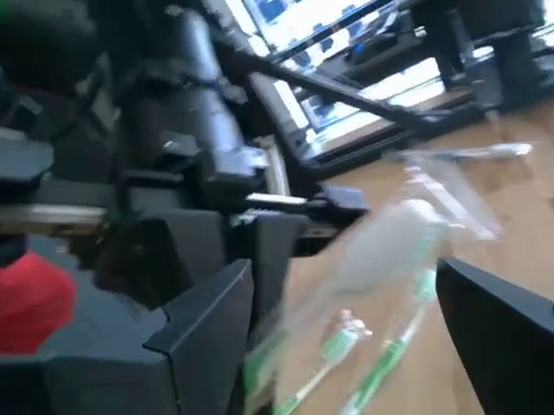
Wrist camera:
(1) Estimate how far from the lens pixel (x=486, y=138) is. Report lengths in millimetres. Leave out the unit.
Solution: 444
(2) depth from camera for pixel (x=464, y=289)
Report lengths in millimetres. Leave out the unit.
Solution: 86
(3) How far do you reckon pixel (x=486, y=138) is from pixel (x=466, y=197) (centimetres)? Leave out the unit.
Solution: 12
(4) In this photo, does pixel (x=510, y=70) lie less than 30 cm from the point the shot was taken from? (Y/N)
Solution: N
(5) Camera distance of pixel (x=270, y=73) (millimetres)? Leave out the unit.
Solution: 550
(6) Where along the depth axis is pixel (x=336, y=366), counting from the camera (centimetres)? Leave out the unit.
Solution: 29
